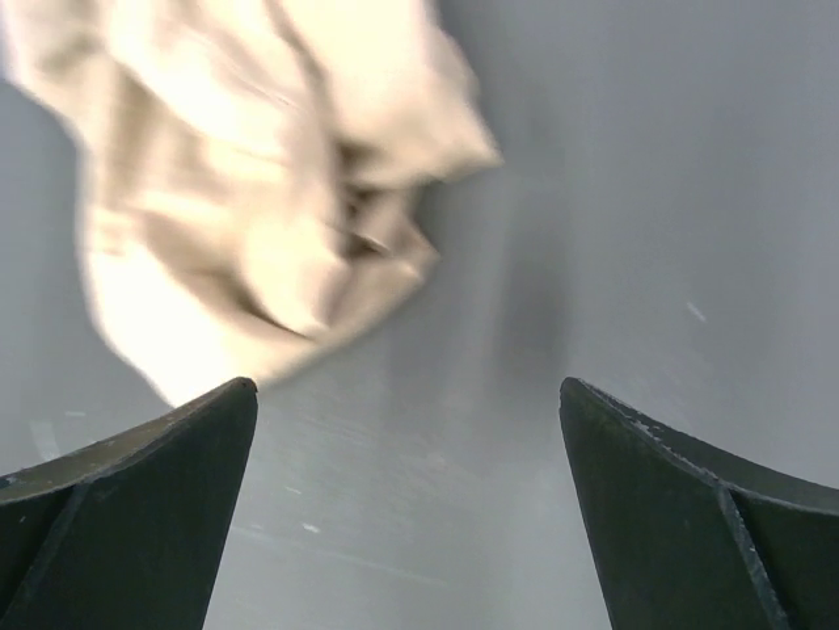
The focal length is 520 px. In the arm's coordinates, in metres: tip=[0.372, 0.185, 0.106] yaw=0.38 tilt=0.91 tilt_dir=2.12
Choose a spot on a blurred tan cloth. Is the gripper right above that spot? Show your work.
Blurred tan cloth: at (251, 197)
Where the gripper would land: (450, 366)
Offset right in the image ≈ -0.082 m
Offset up in the image ≈ 0.073 m
Image right, in the arm's axes = (cos(yaw), sin(yaw)) = (cos(0.38), sin(0.38)) = (0.929, 0.371)
Image up, in the arm's axes = (-sin(yaw), cos(yaw)) = (-0.371, 0.929)
Move = offset right × image right + offset up × image up = -0.082 × (0.929, 0.371) + 0.073 × (-0.371, 0.929) = (-0.103, 0.037) m
Goal = tip + move = (0.372, 0.185) + (-0.103, 0.037) = (0.269, 0.222) m
Distance to move = √((-0.103)² + 0.037²) = 0.109 m
Lined up (within 0.02 m)? 0.109 ≥ 0.02, so no
